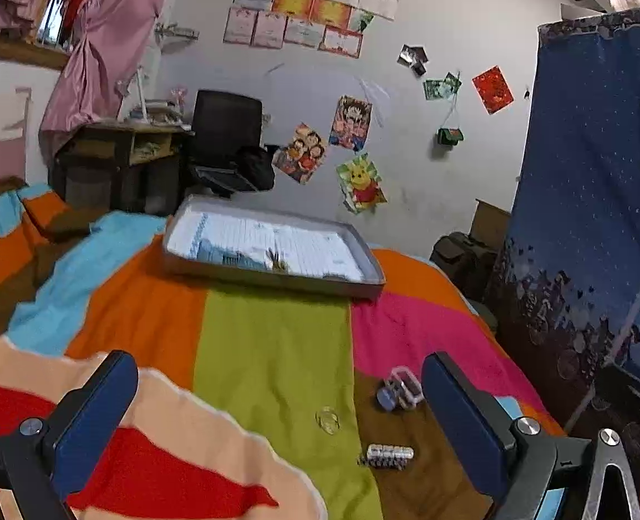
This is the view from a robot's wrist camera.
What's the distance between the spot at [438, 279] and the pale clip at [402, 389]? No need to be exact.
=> 35 cm
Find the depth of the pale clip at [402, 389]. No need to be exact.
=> 42 cm
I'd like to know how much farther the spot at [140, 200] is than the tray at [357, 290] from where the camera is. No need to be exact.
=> 162 cm
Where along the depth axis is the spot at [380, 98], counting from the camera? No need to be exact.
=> 219 cm
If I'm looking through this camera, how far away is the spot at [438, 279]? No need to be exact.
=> 71 cm
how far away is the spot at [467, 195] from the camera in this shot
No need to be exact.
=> 252 cm
